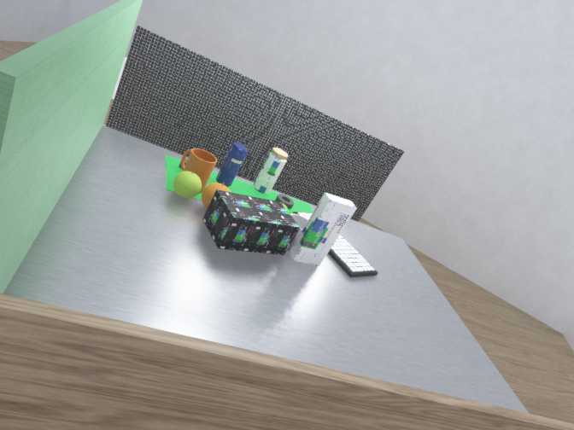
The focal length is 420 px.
Q1. For my depth test, please say which of the can at (x=231, y=164) and the box at (x=322, y=229) is the farther object.
A1. the can

Q2. How far back from the lens is the mug at (x=199, y=165)?
A2. about 1138 millimeters

Q3. For the spot at (x=302, y=257) and the jar at (x=271, y=171), whose distance to the camera is larger?
A3. the jar at (x=271, y=171)

Q4. Depth estimate for the spot at (x=339, y=253), please.
A4. about 1261 millimeters

Q5. Is the spot at (x=334, y=177) at a shallower depth than the spot at (x=248, y=428)?
A5. no

Q6. Which one's further back, the spot at (x=207, y=166) or the spot at (x=387, y=409)?
A6. the spot at (x=207, y=166)

